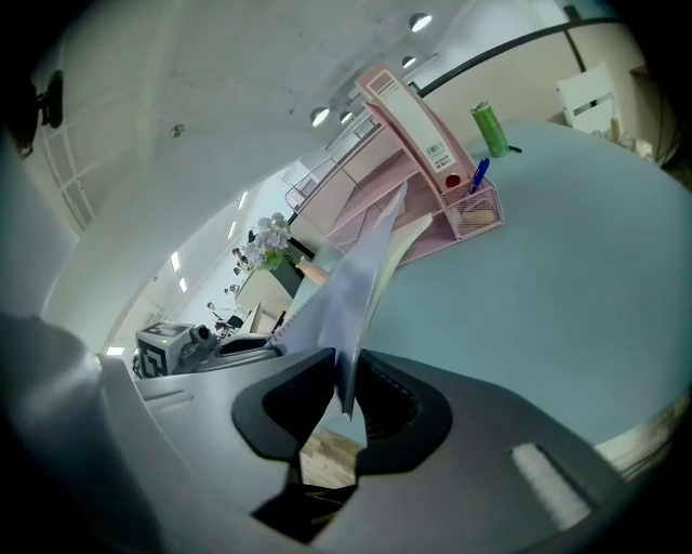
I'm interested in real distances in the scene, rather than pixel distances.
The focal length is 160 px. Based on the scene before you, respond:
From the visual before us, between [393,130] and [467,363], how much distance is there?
14.58 inches

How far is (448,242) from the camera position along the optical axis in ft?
0.964

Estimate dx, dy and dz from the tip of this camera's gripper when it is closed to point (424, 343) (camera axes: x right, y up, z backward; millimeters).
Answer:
(125, -60, -117)

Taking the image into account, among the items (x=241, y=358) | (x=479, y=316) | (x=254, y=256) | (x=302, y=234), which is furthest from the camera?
(x=302, y=234)

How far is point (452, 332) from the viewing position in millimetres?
202

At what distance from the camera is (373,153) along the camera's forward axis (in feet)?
1.872

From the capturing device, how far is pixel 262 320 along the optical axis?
1.539 m

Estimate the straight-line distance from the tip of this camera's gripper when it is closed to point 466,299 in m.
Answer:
0.216

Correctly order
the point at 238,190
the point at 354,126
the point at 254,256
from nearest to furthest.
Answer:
the point at 254,256
the point at 238,190
the point at 354,126

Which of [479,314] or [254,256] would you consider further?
[254,256]

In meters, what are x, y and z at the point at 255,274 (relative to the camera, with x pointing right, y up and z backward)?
(-0.864, -0.040, -1.417)

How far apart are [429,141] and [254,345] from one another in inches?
16.74

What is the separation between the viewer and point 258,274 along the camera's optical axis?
139.6cm

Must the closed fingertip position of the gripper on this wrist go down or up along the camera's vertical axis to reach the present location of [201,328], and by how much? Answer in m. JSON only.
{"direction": "down", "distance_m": 0.024}

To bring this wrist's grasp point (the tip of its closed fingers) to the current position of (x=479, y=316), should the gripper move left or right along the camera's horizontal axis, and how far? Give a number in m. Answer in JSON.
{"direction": "right", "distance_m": 0.189}

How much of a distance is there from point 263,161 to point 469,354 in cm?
448.4

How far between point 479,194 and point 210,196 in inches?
135.17

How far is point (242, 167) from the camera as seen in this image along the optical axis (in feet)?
8.758

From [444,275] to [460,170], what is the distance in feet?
0.642

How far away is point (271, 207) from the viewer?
5.093 metres

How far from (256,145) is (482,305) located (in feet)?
14.633

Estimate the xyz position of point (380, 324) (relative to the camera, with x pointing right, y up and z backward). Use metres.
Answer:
(0.064, -0.107, -0.309)

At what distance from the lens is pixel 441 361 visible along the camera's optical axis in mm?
189

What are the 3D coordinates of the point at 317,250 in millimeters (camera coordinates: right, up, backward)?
(-200, 131, -1067)

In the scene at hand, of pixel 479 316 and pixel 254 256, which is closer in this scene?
pixel 479 316

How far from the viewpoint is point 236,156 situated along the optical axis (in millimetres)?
2453

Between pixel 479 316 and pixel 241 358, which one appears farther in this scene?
pixel 479 316
